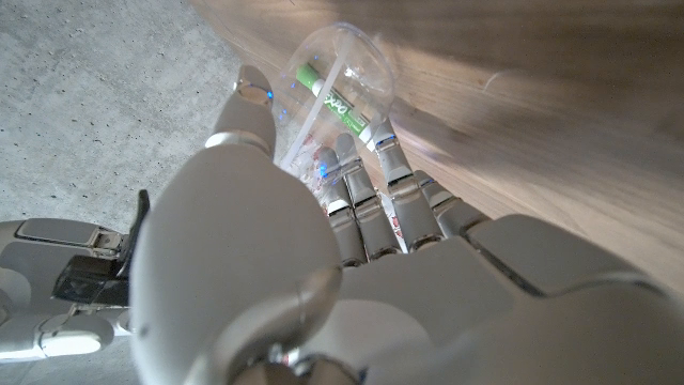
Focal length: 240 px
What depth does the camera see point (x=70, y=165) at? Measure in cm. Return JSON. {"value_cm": 60.7}
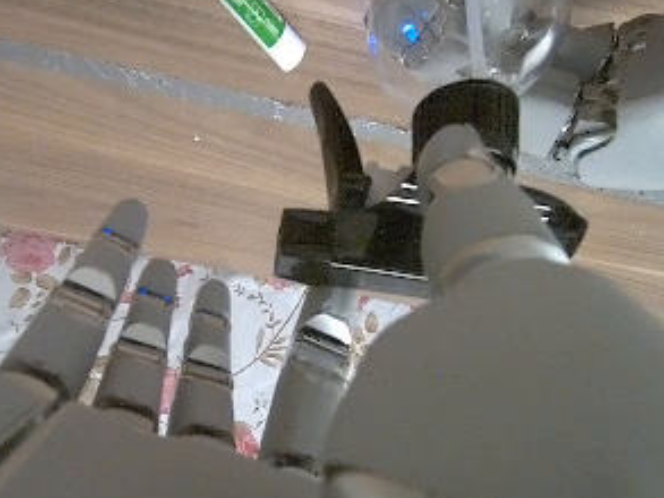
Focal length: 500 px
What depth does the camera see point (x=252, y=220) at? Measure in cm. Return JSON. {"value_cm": 48.3}
